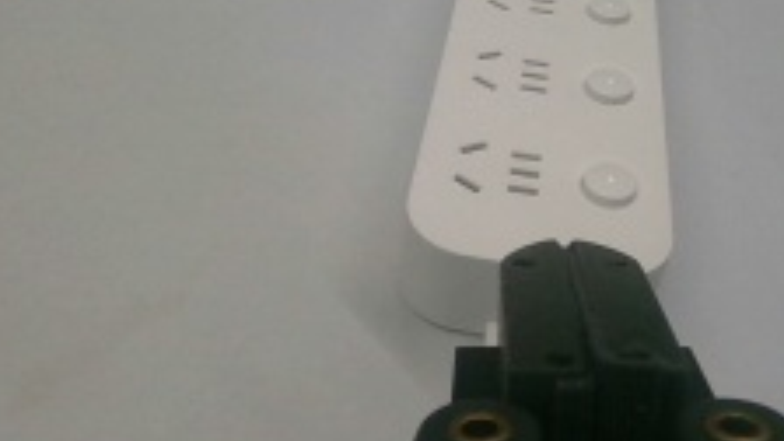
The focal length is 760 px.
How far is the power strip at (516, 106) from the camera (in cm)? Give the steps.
Physical size ≈ 6.6 cm
Edge pixels: (432, 106), (663, 106)
Size in the image = 663 - 432 = 231 px
Distance from the camera = focal length * physical size / size in the image = 760 * 6.6 / 231 = 21.7 cm
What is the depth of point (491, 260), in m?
0.18
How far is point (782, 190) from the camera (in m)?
0.25
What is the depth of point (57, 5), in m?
0.27
